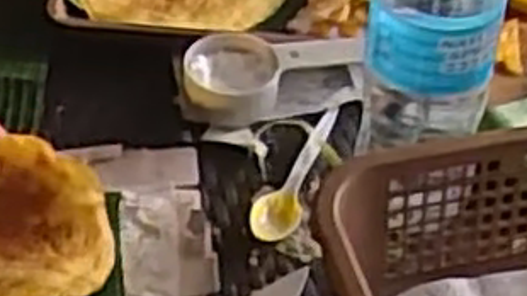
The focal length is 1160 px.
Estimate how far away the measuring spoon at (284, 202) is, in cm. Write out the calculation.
Edge pixels: (325, 111), (279, 242)
Physical span across the line of sight ≈ 9.8 cm
Apparent span = √((325 − 279)² + (242 − 111)²) = 139 px
Distance from the camera = focal length × physical span / apparent span = 1160 × 9.8 / 139 = 81.8 cm
